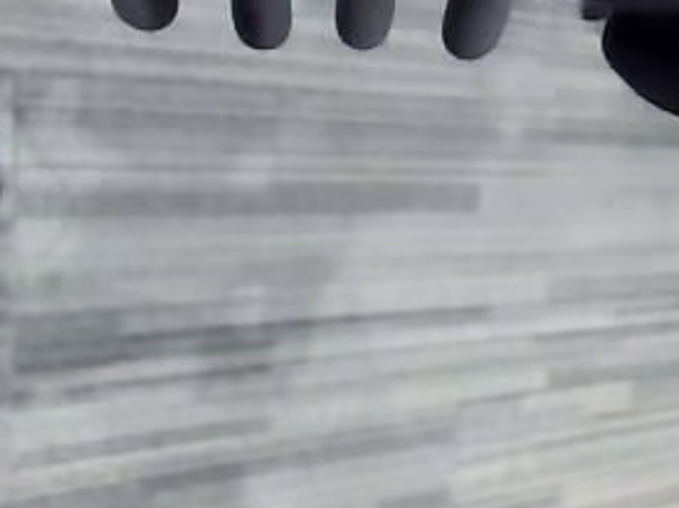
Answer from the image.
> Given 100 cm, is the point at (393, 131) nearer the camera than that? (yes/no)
yes
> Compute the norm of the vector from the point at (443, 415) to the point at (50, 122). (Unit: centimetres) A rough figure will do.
51 cm
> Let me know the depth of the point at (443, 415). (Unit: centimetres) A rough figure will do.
84 cm
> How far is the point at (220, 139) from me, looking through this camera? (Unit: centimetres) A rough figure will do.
68 cm
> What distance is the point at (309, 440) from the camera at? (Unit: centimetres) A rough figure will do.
77 cm
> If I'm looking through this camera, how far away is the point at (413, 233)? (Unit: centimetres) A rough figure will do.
79 cm
